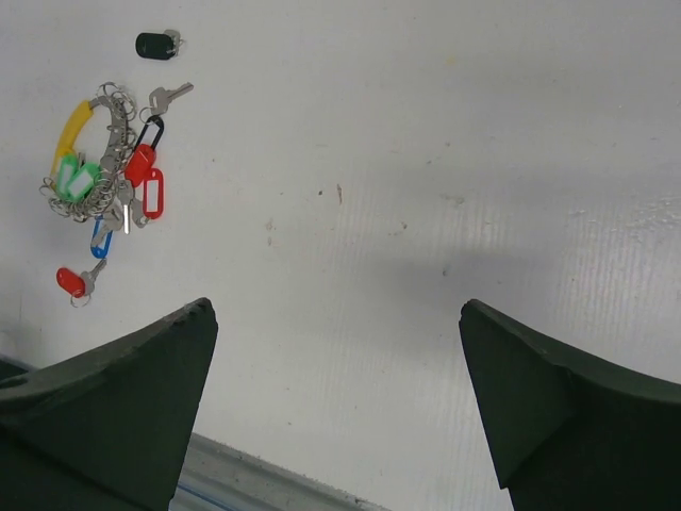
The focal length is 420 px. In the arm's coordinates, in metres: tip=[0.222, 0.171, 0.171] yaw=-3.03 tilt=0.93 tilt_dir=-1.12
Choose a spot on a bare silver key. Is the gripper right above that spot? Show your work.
Bare silver key: at (162, 96)
Going straight down, the gripper lands at: (428, 278)
Error right in the picture: about -0.250 m
Error up in the picture: about 0.161 m
Picture right, in the arm's axes = (cos(yaw), sin(yaw)) = (cos(-3.03), sin(-3.03)) = (-0.994, -0.111)
Picture up, in the arm's axes = (-sin(yaw), cos(yaw)) = (0.111, -0.994)
Move = error right * picture right + error up * picture up = -0.250 * (-0.994, -0.111) + 0.161 * (0.111, -0.994) = (0.266, -0.132) m
New position = tip + move = (0.222, 0.171) + (0.266, -0.132) = (0.488, 0.039) m
Length of the move = sqrt(0.266^2 + (-0.132)^2) = 0.297 m
Lined up (within 0.02 m)? 0.297 >= 0.02, so no
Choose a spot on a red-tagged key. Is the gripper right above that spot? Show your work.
Red-tagged key: at (152, 202)
Going straight down, the gripper lands at: (428, 278)
Error right in the picture: about -0.262 m
Error up in the picture: about 0.063 m
Picture right, in the arm's axes = (cos(yaw), sin(yaw)) = (cos(-3.03), sin(-3.03)) = (-0.994, -0.111)
Picture up, in the arm's axes = (-sin(yaw), cos(yaw)) = (0.111, -0.994)
Move = error right * picture right + error up * picture up = -0.262 * (-0.994, -0.111) + 0.063 * (0.111, -0.994) = (0.267, -0.034) m
New position = tip + move = (0.222, 0.171) + (0.267, -0.034) = (0.489, 0.137) m
Length of the move = sqrt(0.267^2 + (-0.034)^2) = 0.269 m
Lined up (within 0.02 m)? 0.269 >= 0.02, so no
